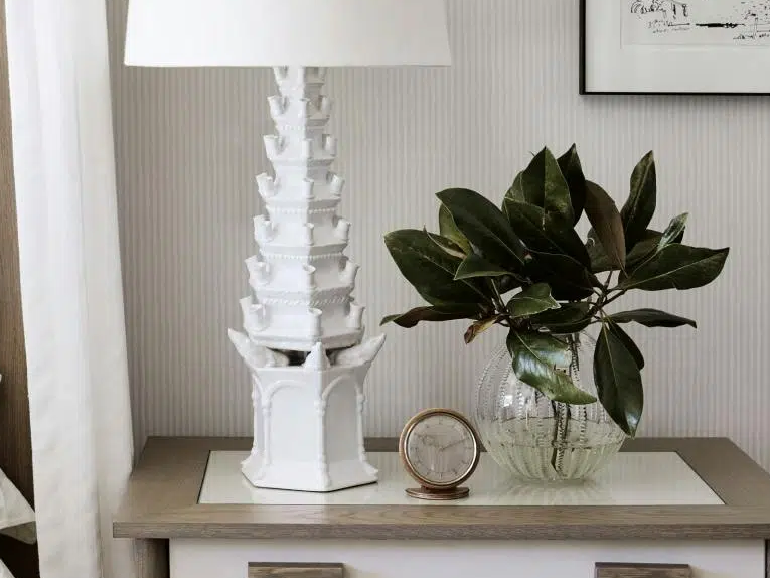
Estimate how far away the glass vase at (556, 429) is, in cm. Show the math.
Opposite edges: (582, 337), (582, 484)
Real span ≈ 20.0 cm
Span in pixels = 484 - 337 = 147 px
Focal length ≈ 1540 px
Depth = focal length · real span / span in pixels = 1540 · 20.0 / 147 = 209.5 cm
